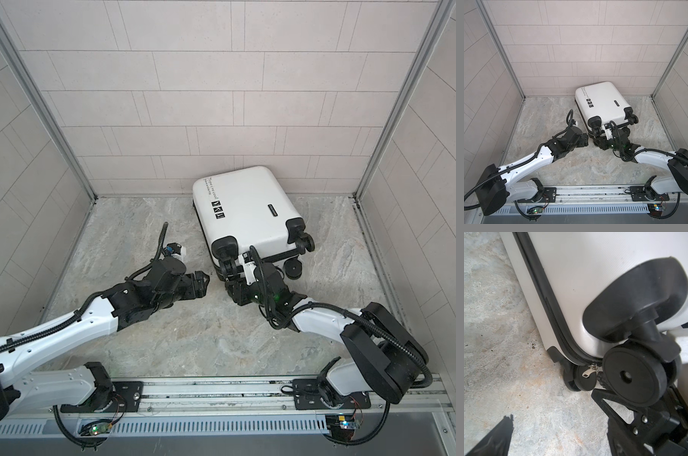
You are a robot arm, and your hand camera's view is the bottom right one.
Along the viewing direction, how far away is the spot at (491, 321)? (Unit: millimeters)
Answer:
It's about 222 mm away.
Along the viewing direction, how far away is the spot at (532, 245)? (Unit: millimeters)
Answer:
It's about 168 mm away.
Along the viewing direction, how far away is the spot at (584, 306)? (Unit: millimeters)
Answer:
It's about 132 mm away.
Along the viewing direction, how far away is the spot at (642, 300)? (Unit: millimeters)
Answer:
It's about 114 mm away.
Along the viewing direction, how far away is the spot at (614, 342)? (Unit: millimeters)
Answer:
It's about 154 mm away.
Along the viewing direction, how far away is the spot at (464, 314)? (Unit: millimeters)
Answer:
It's about 202 mm away.
